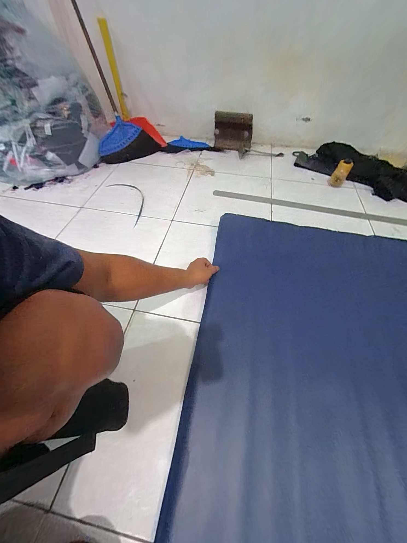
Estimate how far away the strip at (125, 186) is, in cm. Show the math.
Edges: (106, 185), (135, 226)
Real size ≈ 22.8 cm
Apparent size = √((135 - 106)² + (226 - 185)²) = 50 px
Focal length ≈ 200 px
Distance from the camera = focal length · real size / apparent size = 200 · 22.8 / 50 = 91.2 cm
